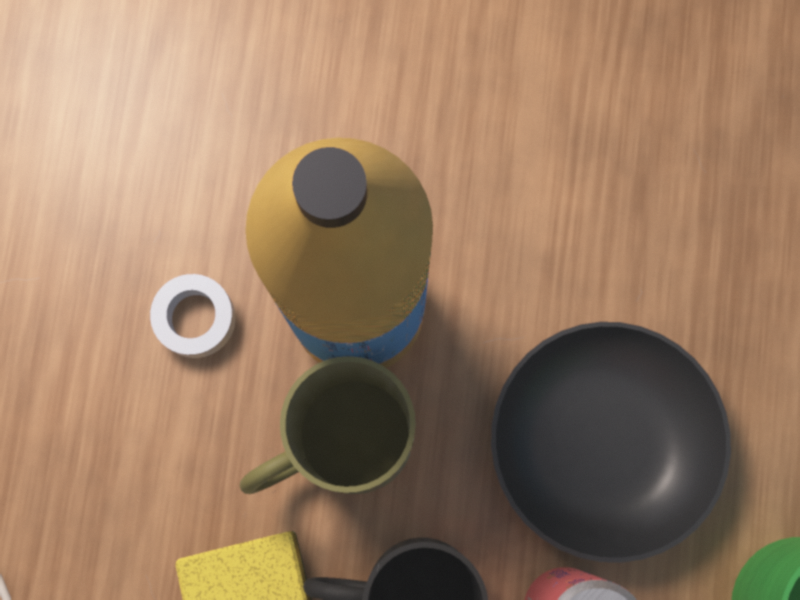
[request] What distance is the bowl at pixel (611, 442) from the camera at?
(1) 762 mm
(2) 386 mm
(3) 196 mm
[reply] (1)
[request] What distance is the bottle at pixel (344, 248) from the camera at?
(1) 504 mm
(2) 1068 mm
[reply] (1)
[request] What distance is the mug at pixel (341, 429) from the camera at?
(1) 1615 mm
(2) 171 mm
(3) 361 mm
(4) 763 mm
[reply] (4)
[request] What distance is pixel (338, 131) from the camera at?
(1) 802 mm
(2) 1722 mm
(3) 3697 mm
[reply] (1)
